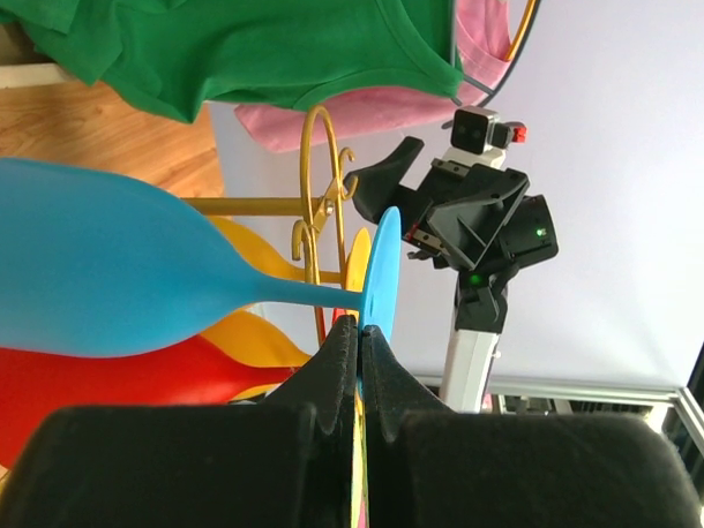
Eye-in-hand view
### how far is it the surface at (382, 370) to the surface at (231, 273)
(Unit: inches) Round it.
4 inches.

### What depth does the camera see the surface at (593, 75) at in inches? Round it.
27 inches.

### What's the distance to the surface at (286, 324) from the camera position in inches? Round it.
41 inches.

### Is the surface at (159, 150) nearer than 40 inches to the camera or not?
Yep.

### What's the camera depth reading for the surface at (382, 370) in inches? Round it.
4 inches.

